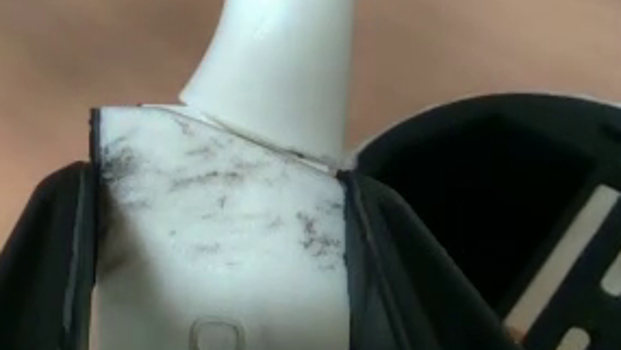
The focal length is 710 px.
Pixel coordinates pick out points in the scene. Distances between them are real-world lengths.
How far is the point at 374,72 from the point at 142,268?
1.517 feet

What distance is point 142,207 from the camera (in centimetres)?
12.0

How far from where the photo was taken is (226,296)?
4.73 inches

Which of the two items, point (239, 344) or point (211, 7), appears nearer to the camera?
point (239, 344)

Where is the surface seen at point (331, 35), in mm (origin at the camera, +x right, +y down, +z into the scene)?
(3, -25, 132)

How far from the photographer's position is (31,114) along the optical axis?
550 mm

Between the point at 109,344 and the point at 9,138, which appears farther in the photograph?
the point at 9,138

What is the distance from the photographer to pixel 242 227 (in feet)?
0.40

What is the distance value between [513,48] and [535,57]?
0.02m

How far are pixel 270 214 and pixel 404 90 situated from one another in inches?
17.45

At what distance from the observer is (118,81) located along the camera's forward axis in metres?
0.57

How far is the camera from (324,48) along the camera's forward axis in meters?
0.13

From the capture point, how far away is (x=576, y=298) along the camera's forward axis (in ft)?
0.76

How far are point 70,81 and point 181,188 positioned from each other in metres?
0.49

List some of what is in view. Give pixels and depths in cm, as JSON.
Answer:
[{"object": "white spatula", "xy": [220, 292], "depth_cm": 12.0}]

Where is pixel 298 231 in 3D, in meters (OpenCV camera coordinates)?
(-0.003, 0.010, 0.124)

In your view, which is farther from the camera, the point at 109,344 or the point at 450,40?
the point at 450,40

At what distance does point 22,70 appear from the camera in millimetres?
580
